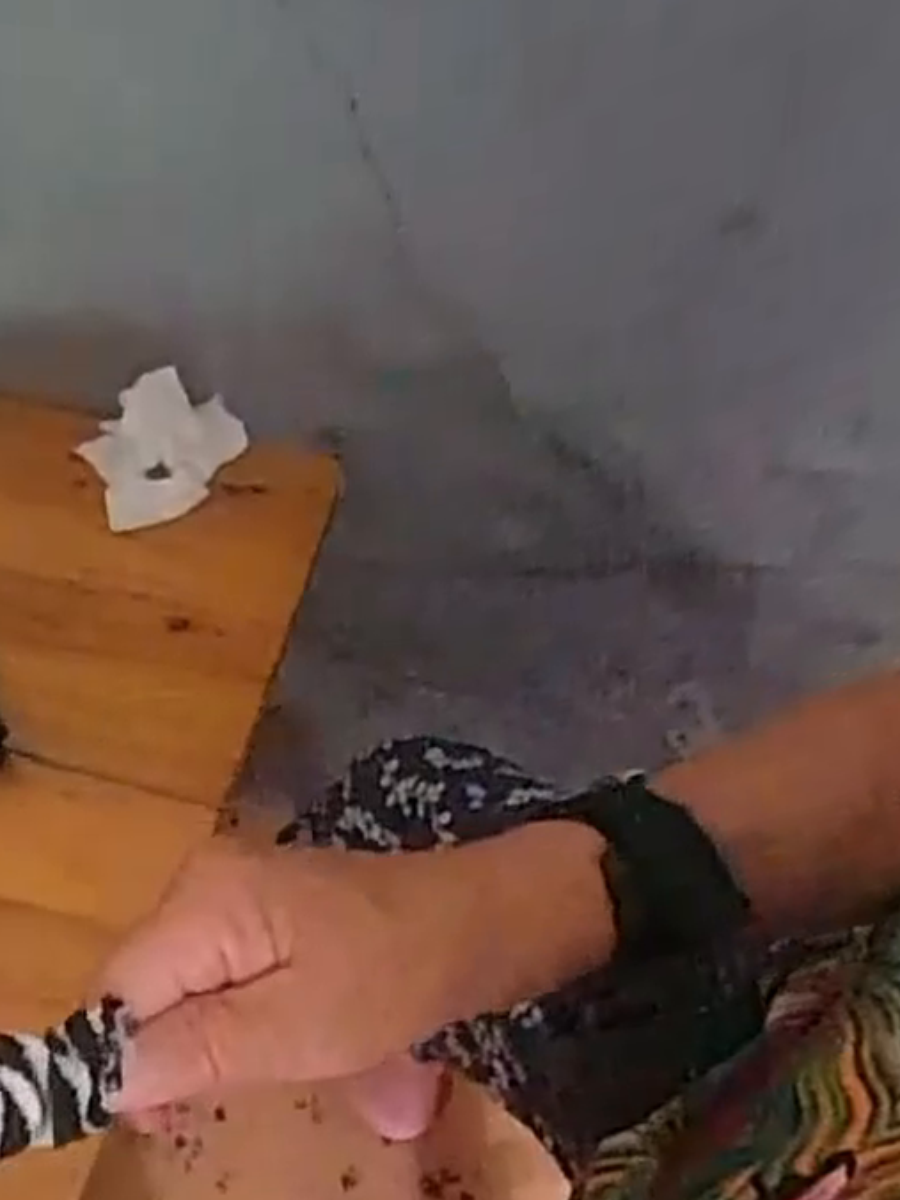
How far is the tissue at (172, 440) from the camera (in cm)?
81.0
